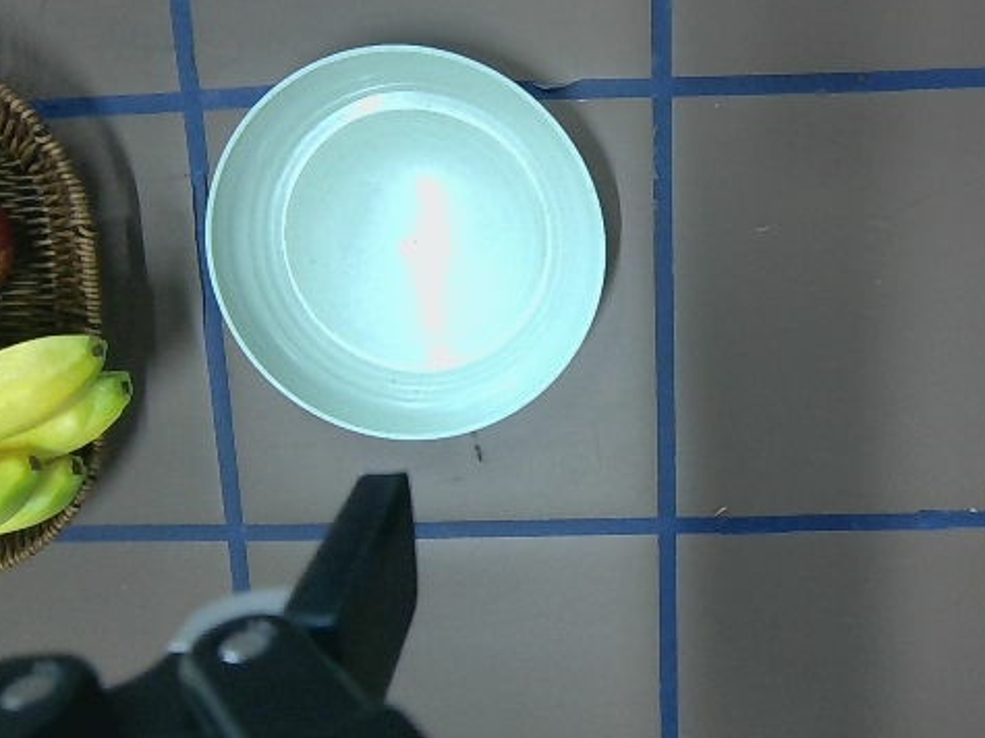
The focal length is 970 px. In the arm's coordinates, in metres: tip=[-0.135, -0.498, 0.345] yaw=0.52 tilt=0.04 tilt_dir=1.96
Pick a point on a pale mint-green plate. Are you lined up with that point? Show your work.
Pale mint-green plate: at (405, 241)
Going straight down, the gripper lands at: (667, 217)
Offset right in the picture ≈ -0.134 m
Offset up in the picture ≈ -0.010 m
Picture right, in the arm's axes = (cos(yaw), sin(yaw)) = (cos(0.52), sin(0.52)) = (0.868, 0.497)
Picture up, in the arm's axes = (-sin(yaw), cos(yaw)) = (-0.497, 0.868)
Move = offset right · picture right + offset up · picture up = -0.134 · (0.868, 0.497) + (-0.010) · (-0.497, 0.868) = (-0.111, -0.075) m
New position = tip + move = (-0.135, -0.498) + (-0.111, -0.075) = (-0.246, -0.573) m
Length of the move = √((-0.111)² + (-0.075)²) = 0.134 m
Lined up (within 0.02 m)? 0.134 ≥ 0.02, so no
